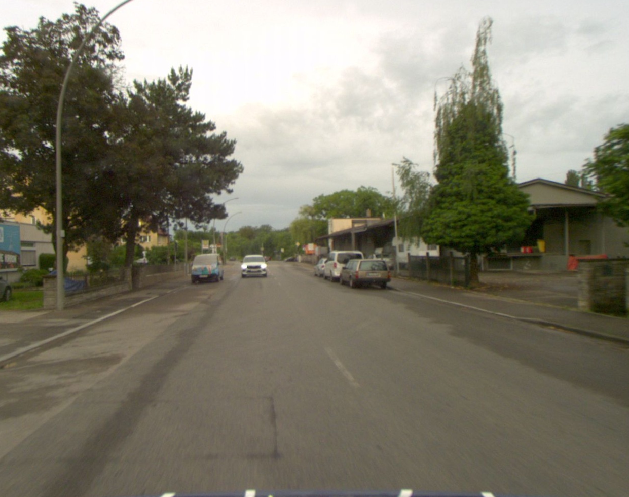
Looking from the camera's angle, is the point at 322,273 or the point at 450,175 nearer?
the point at 450,175

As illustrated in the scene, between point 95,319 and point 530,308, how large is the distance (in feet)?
41.6

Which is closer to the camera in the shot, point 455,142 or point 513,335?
point 513,335

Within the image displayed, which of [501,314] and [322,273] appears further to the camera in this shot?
[322,273]

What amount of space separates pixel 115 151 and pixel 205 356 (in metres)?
11.8

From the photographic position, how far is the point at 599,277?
1287 cm

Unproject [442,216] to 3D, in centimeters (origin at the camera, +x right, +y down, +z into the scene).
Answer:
(510, -133, 2029)

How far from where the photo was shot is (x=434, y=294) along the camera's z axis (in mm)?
19286

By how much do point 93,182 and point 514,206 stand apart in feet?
54.6

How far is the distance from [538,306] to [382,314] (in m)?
5.15

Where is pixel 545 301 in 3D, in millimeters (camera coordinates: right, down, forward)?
(7223, 1729, 16043)

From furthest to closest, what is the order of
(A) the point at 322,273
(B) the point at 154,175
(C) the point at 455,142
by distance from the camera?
(A) the point at 322,273 → (C) the point at 455,142 → (B) the point at 154,175

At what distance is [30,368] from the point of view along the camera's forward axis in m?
7.03

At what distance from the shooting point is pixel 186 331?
10.1 meters

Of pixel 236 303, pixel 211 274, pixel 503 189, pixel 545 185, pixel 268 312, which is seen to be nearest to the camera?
pixel 268 312

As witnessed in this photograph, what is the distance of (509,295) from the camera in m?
18.1

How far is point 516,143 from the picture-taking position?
20.7 meters

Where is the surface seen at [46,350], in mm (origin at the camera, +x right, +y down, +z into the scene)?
(-5297, 1996, 8354)

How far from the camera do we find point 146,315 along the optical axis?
43.3 ft

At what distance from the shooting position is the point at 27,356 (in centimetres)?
771

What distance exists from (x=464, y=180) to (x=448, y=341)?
12.4 meters

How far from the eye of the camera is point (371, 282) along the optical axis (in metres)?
22.2

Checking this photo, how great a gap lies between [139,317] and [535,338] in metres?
9.97
